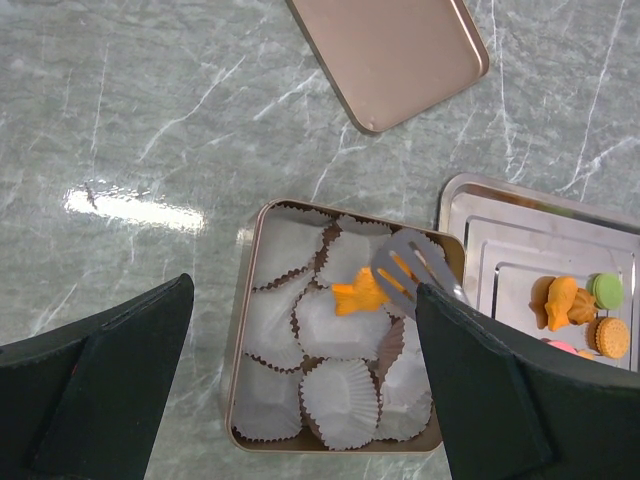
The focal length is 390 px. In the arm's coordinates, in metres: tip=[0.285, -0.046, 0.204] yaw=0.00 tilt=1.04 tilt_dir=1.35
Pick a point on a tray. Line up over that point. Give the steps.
Tray: pixel (520, 235)
Where the gripper would land: (237, 287)
Offset right in the image: about 0.314 m
Offset up in the image: about 0.060 m
Image right, in the arm's axes = (cos(yaw), sin(yaw)) = (cos(0.00), sin(0.00)) = (1.000, 0.000)
Image up, in the arm's axes = (-sin(yaw), cos(yaw)) = (0.000, 1.000)
Move = offset right * image right + offset up * image up = 0.314 * (1.000, 0.000) + 0.060 * (0.000, 1.000) = (0.314, 0.060) m
Goal = tip + move = (0.285, -0.046) + (0.314, 0.060) = (0.599, 0.014) m
Length of the move = sqrt(0.314^2 + 0.060^2) = 0.320 m
Lined up already (within 0.02 m)? 0.320 >= 0.02, so no
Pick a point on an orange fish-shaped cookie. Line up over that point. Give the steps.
Orange fish-shaped cookie: pixel (359, 296)
Where the gripper would land: (237, 287)
Offset right in the image: about 0.090 m
Offset up in the image: about -0.006 m
Image right, in the arm's axes = (cos(yaw), sin(yaw)) = (cos(0.00), sin(0.00)) = (1.000, 0.000)
Image up, in the arm's axes = (-sin(yaw), cos(yaw)) = (0.000, 1.000)
Move = offset right * image right + offset up * image up = 0.090 * (1.000, 0.000) + (-0.006) * (0.000, 1.000) = (0.090, -0.006) m
Goal = tip + move = (0.285, -0.046) + (0.090, -0.006) = (0.375, -0.052) m
Length of the move = sqrt(0.090^2 + (-0.006)^2) = 0.090 m
Lined up already (within 0.02 m)? 0.090 >= 0.02, so no
